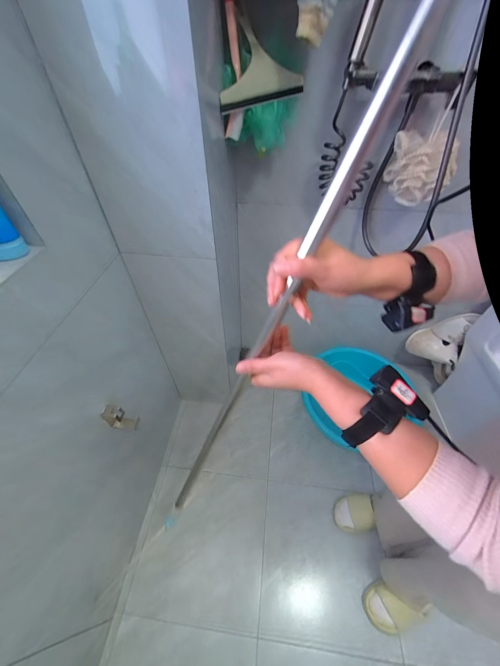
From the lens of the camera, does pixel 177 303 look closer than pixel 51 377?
No

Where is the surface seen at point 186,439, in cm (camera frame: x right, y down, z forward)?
(-29.3, 49.2, 118.6)

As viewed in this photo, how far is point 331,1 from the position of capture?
0.491 meters

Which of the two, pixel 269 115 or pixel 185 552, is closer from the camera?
pixel 269 115

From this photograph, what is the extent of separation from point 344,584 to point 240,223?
122.6cm

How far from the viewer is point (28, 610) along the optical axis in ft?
1.486

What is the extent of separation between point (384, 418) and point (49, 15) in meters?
0.685

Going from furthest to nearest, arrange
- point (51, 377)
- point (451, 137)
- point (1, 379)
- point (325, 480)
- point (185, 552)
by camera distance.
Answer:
point (325, 480)
point (185, 552)
point (451, 137)
point (51, 377)
point (1, 379)

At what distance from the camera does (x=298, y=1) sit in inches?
18.63

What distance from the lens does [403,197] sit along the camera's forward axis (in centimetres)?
68.3

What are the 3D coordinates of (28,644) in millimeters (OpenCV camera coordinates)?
(-397, 561, 461)

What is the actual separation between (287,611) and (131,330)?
944 millimetres

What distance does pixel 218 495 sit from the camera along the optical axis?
3.094 ft

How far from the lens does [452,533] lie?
0.756ft

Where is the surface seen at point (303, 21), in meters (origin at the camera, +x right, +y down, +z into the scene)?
(0.098, -0.572, 0.471)

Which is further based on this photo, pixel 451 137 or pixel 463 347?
pixel 463 347

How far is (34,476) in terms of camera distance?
0.448m

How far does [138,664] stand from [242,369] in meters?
0.950

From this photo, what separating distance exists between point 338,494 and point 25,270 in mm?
1123

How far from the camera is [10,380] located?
389mm

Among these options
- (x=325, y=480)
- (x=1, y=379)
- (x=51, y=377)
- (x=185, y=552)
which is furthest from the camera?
(x=325, y=480)

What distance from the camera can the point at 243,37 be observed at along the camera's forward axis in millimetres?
544

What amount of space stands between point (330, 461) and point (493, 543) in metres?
0.892
